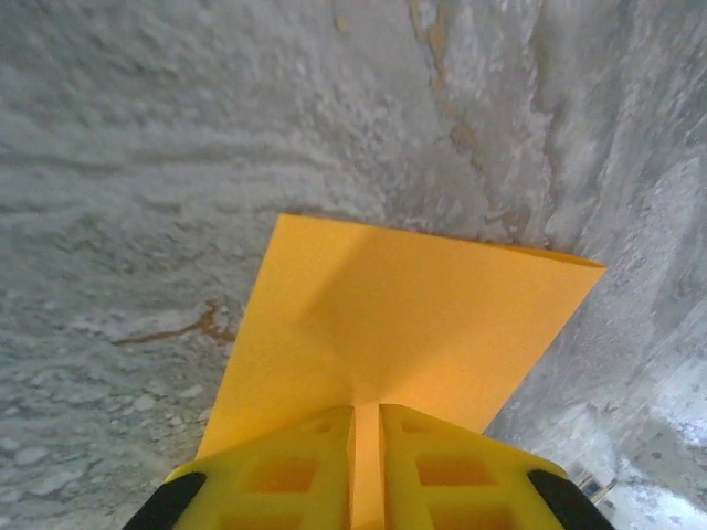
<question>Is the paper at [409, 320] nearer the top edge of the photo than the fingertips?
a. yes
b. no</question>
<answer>a</answer>
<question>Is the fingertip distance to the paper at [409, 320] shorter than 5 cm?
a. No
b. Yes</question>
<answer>b</answer>
